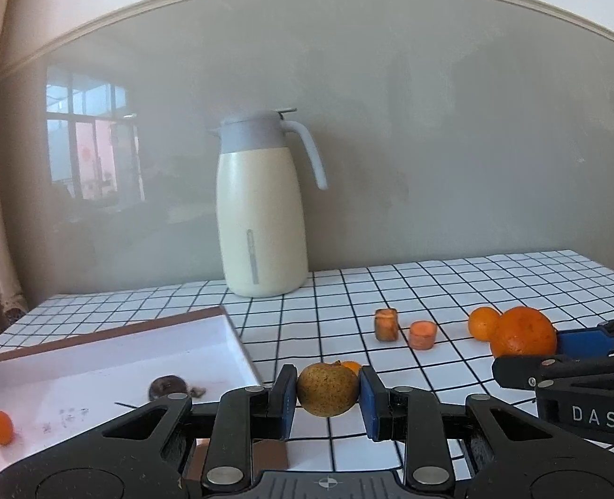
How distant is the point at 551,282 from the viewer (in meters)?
0.470

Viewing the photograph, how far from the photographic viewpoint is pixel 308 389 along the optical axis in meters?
0.134

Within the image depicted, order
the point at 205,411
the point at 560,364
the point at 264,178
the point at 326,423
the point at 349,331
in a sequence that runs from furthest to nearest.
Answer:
the point at 264,178 > the point at 349,331 > the point at 326,423 > the point at 560,364 > the point at 205,411

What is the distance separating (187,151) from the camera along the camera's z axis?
583mm

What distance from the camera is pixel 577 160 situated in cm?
58.6

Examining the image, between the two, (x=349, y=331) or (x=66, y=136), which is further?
(x=66, y=136)

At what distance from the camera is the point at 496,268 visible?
1.818 ft

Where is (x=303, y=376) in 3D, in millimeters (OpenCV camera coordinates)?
(-2, 52, 139)

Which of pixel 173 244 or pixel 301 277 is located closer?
pixel 301 277

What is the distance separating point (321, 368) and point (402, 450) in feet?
0.444

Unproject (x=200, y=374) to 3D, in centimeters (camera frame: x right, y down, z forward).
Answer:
(-11.0, 12.3, 32.9)

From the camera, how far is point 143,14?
0.515 metres

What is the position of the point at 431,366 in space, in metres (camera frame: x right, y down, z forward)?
(0.121, 0.112, 0.314)

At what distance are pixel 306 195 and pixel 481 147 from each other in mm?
340

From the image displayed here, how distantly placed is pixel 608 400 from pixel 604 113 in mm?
855

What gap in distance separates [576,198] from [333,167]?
21.39 inches

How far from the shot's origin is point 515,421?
7.1 cm

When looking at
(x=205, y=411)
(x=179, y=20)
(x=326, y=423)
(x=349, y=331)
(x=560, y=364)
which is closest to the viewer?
(x=205, y=411)

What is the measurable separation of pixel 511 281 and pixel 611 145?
1.674ft

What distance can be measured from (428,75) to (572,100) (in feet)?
1.160

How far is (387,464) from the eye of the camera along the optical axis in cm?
20.4

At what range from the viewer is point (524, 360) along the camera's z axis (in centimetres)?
15.0

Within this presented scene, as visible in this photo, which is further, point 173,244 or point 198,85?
point 173,244
